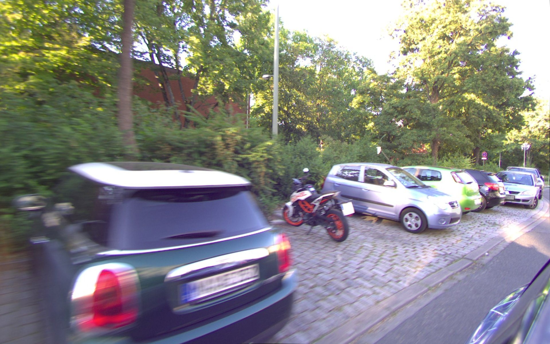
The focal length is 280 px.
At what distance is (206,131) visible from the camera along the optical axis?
6213 millimetres

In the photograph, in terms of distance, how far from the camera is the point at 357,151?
12.6 meters

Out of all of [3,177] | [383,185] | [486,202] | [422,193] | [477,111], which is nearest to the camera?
[3,177]

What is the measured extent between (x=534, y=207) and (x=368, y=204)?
28.5ft

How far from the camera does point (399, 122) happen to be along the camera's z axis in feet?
49.9

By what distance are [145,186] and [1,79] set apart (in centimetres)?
1261

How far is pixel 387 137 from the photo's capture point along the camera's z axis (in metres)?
16.2

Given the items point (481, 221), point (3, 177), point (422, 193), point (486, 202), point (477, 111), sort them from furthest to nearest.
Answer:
point (477, 111), point (486, 202), point (481, 221), point (422, 193), point (3, 177)

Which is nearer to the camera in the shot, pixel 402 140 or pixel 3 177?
pixel 3 177

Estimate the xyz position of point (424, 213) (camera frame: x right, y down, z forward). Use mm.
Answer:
(3418, 958, 6323)

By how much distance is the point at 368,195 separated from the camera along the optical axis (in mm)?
7295

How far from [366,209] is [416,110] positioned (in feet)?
31.2

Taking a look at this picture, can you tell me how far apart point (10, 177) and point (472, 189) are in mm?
10330

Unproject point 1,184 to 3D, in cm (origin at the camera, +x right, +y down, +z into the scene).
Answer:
(-406, 23, 427)

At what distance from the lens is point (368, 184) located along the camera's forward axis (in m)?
7.30

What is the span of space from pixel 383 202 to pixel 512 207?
7.85 metres

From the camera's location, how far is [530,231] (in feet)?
23.6

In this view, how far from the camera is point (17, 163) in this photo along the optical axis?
4.82m

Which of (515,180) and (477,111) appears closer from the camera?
(515,180)

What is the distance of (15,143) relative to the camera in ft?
14.8

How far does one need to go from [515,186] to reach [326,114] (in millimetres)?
20345

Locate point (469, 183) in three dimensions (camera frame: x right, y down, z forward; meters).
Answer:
(5.60, 0.40, 8.04)

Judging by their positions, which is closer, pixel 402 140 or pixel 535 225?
pixel 535 225
